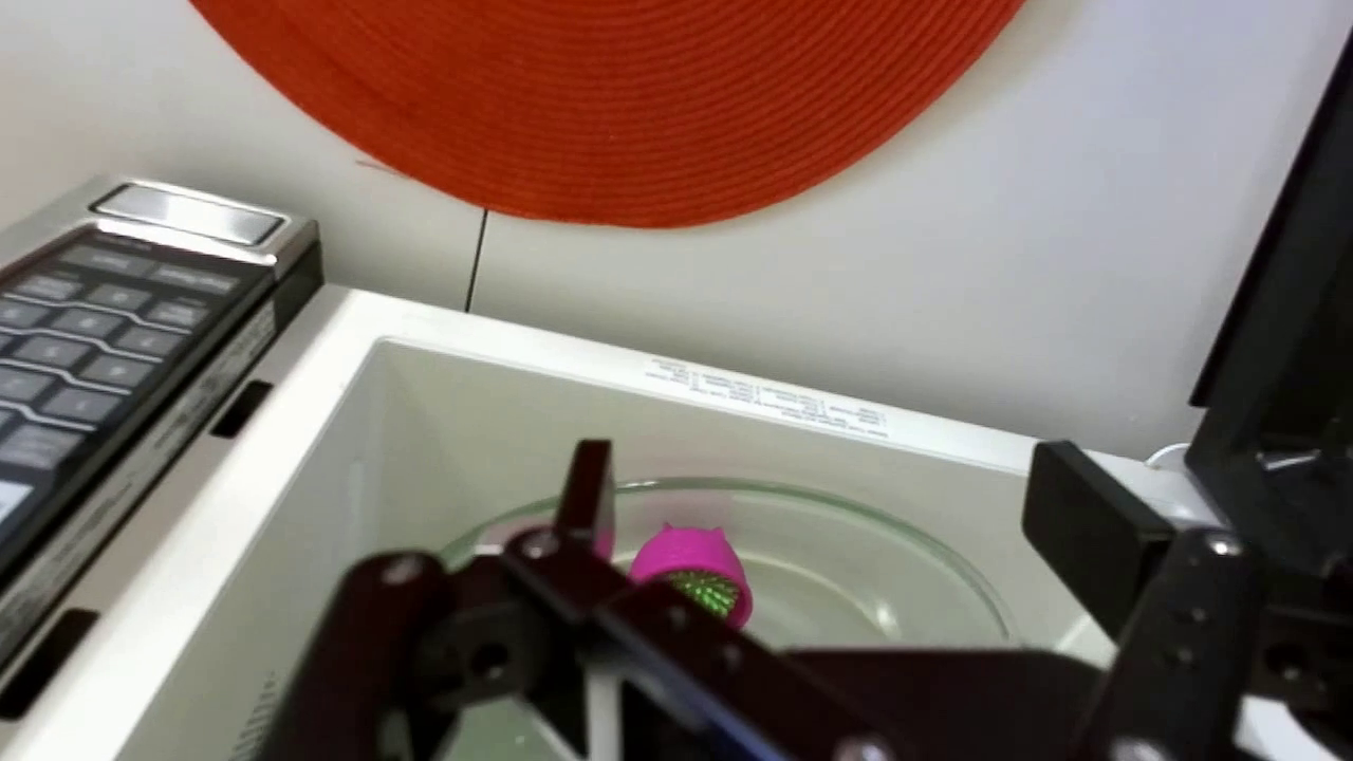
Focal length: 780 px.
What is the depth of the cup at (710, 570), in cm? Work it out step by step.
True span ≈ 5.3 cm
Edges: (647, 541), (750, 589)
Span in pixels = sqrt((750 - 647)^2 + (589 - 541)^2) = 114 px
Distance = focal length * true span / span in pixels = 780 * 5.3 / 114 = 36.3 cm
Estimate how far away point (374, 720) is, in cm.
8.1
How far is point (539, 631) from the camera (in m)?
0.109
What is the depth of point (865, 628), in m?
0.427
